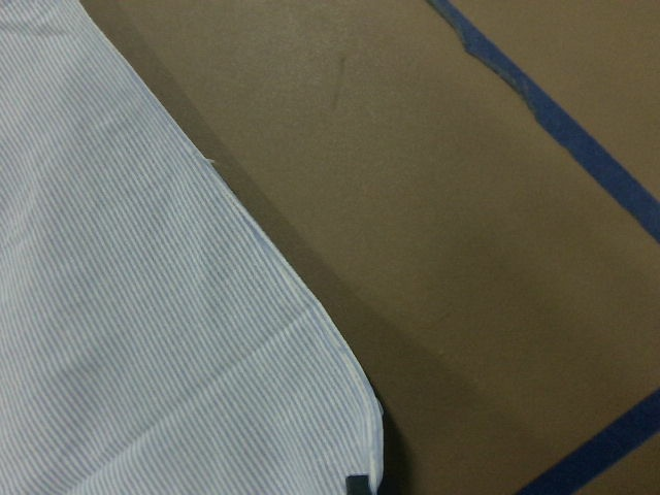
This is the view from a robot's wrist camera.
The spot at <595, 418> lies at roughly 6.3 inches from the camera.
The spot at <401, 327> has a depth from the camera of 7.1 inches.
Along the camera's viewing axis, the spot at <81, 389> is 8.0 inches out.
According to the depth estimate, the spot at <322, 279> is 7.5 inches from the camera.
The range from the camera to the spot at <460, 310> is 7.0 inches.
